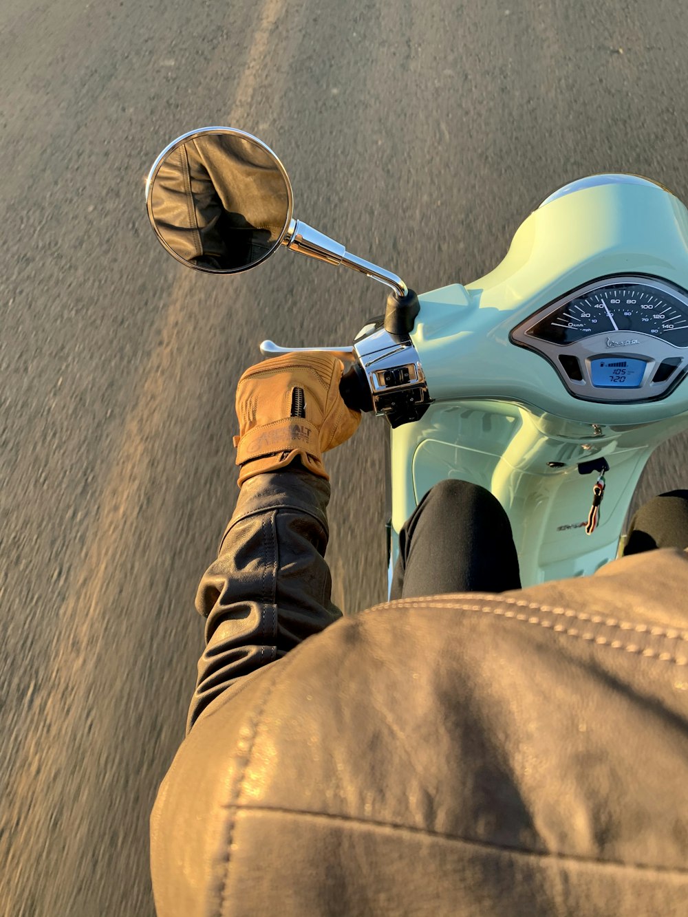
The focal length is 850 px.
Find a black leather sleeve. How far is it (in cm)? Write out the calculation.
Location: (265, 580)
Edges: (188, 731), (305, 470)
Apparent size = sqrt((305 - 188)^2 + (731 - 470)^2) = 286 px
Physical size: about 28.1 cm
Depth = focal length * physical size / apparent size = 850 * 28.1 / 286 = 83.5 cm
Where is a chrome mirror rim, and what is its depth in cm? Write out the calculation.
Location: (205, 133)
Edges: (172, 142), (272, 254)
Apparent size = sqrt((272 - 172)^2 + (254 - 142)^2) = 150 px
Physical size: about 12.4 cm
Depth = focal length * physical size / apparent size = 850 * 12.4 / 150 = 70.3 cm
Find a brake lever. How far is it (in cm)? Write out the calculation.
Location: (278, 350)
Edges: (261, 347), (353, 352)
Apparent size = sqrt((353 - 261)^2 + (352 - 347)^2) = 92 px
Physical size: about 9.2 cm
Depth = focal length * physical size / apparent size = 850 * 9.2 / 92 = 85.0 cm
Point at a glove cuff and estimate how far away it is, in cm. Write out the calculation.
Location: (281, 464)
Edges: (241, 468), (321, 461)
Apparent size = sqrt((321 - 241)^2 + (468 - 461)^2) = 80 px
Physical size: about 8.6 cm
Depth = focal length * physical size / apparent size = 850 * 8.6 / 80 = 91.4 cm
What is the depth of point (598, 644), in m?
0.481
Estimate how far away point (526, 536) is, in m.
0.994
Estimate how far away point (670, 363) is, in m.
0.742
